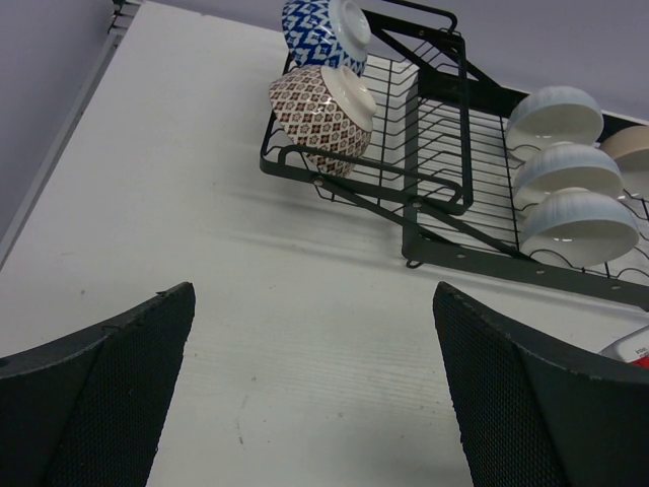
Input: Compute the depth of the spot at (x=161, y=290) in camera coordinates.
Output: 40.9 cm
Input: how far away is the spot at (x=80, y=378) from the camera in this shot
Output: 7.8 cm
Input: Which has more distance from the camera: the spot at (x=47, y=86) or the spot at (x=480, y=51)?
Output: the spot at (x=480, y=51)
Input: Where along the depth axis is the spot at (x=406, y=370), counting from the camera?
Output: 42.0 cm
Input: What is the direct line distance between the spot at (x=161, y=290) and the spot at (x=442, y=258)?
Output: 30.7 cm
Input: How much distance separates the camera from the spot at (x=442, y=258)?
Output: 44.9 cm
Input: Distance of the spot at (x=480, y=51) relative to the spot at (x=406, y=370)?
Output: 51.2 cm
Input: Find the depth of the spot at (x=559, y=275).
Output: 45.4 cm
